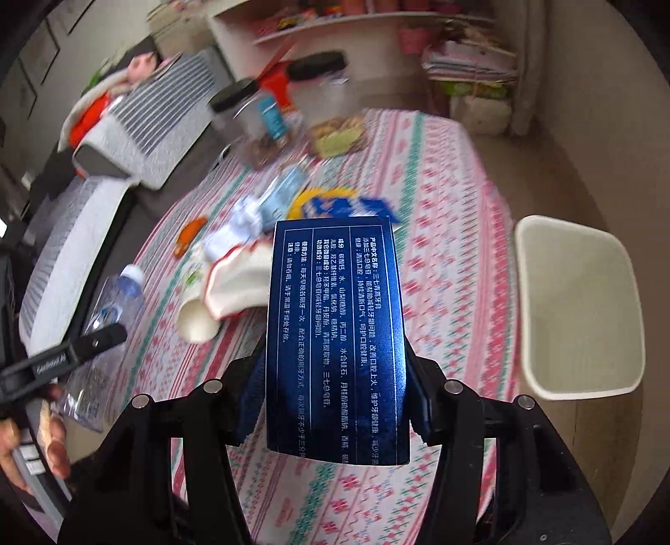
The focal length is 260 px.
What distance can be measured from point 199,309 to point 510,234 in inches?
14.59

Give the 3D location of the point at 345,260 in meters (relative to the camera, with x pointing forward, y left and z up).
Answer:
(0.108, -0.004, 0.006)

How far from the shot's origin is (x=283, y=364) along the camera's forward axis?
0.313ft

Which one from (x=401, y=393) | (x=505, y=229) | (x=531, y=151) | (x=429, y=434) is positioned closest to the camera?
(x=429, y=434)

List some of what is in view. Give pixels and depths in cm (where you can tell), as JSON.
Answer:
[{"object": "dark blue box", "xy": [335, 336], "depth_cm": 9.7}, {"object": "white bin", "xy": [578, 392]}, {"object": "bottle", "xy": [113, 310]}]

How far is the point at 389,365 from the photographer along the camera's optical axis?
90 millimetres

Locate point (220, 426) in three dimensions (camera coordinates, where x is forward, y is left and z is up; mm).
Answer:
(60, 34, -45)

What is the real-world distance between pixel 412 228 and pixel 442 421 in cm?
25.5

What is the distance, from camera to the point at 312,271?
108 millimetres

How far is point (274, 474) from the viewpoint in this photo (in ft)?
0.632

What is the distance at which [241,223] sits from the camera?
0.282 metres

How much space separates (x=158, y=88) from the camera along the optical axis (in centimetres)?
54.6

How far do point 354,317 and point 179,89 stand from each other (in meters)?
1.050

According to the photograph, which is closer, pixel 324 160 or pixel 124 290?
pixel 124 290

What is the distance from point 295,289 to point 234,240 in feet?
0.687

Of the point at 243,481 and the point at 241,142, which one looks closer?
the point at 243,481

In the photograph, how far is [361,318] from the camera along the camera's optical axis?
0.098 m

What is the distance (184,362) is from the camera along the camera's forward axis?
278 millimetres
